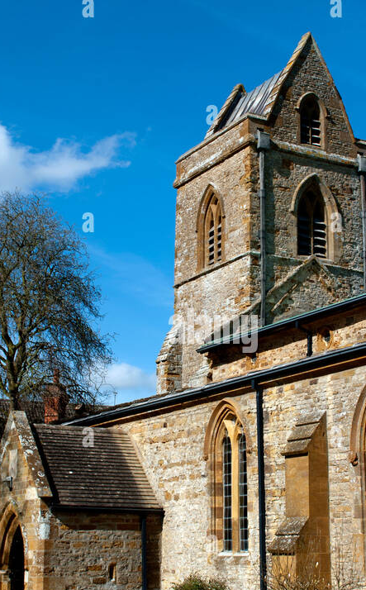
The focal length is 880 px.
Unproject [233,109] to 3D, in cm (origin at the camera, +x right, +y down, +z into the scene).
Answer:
(223, -811, 3952)

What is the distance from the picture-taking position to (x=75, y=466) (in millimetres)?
21451

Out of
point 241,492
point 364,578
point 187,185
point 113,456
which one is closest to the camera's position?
point 364,578

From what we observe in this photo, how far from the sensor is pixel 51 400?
31.0 m

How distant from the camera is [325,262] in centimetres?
3421

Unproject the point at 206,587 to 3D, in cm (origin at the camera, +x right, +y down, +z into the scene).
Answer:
(49, 606, 1783)

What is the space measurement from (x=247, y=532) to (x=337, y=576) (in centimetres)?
312

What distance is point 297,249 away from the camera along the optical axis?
34.1m

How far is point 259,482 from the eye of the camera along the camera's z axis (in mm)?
17837

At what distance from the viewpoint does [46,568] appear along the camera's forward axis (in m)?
19.1

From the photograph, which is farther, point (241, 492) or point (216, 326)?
point (216, 326)

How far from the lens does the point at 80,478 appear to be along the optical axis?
2110 centimetres

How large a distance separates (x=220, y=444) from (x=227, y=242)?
15.5 m

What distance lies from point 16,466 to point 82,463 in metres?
1.63

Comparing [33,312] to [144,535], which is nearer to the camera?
[144,535]

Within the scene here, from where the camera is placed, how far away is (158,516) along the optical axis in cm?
2126

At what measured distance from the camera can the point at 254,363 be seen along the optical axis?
1044 inches

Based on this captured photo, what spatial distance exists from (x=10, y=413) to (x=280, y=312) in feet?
41.6

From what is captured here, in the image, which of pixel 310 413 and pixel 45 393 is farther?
pixel 45 393

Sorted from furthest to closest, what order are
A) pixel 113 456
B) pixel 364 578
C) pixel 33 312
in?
pixel 33 312 → pixel 113 456 → pixel 364 578

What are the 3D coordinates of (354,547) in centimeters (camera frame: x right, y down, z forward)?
(311, 458, 1562)

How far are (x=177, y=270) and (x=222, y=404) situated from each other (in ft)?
60.6

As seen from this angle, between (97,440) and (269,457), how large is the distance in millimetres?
6547
